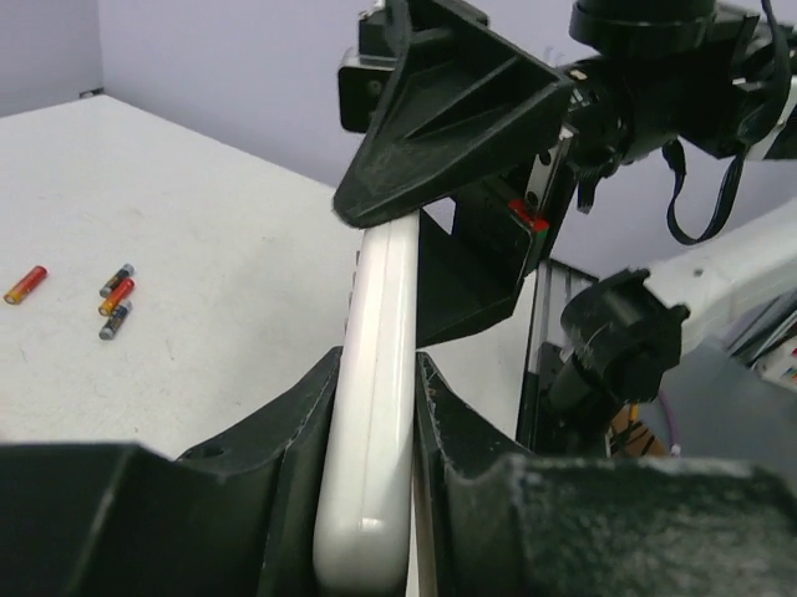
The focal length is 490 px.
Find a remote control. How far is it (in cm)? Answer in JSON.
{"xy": [380, 311], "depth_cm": 11.6}
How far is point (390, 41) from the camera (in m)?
0.206
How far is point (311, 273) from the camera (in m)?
0.536
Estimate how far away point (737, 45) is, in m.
0.220
